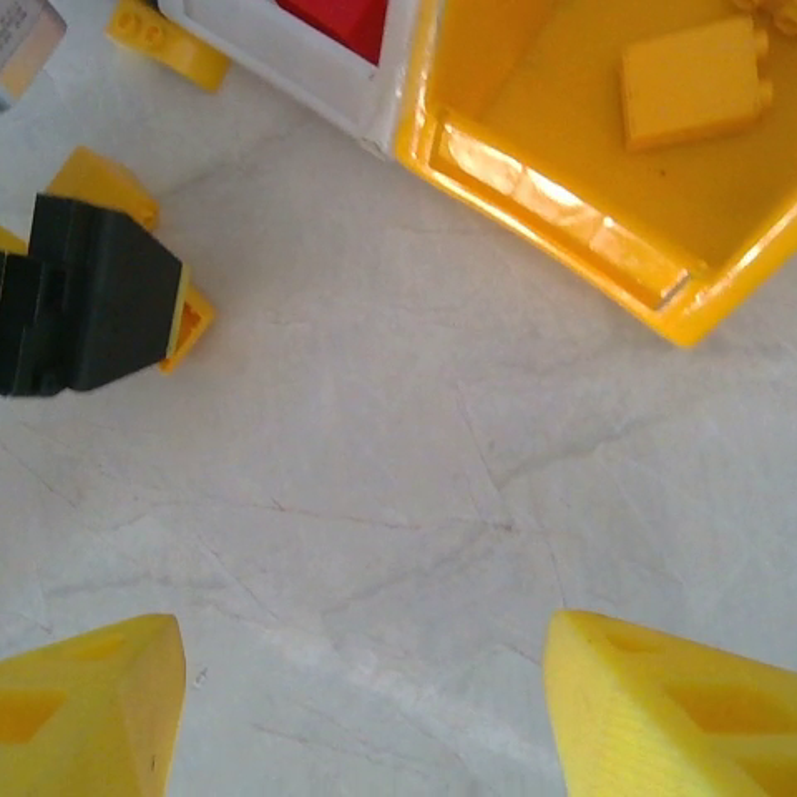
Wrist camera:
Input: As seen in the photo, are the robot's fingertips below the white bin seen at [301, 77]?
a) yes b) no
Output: a
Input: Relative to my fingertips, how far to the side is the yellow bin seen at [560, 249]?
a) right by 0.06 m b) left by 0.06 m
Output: a
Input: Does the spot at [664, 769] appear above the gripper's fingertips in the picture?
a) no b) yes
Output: a
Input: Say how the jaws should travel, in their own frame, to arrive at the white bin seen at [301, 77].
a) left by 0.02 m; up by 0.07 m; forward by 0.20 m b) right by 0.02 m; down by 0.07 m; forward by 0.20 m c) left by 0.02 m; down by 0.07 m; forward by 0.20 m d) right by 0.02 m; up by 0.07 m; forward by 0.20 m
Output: a
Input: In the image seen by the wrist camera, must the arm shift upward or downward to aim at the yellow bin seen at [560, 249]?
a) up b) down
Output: a
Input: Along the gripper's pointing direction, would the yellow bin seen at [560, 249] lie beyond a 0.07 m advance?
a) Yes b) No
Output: a
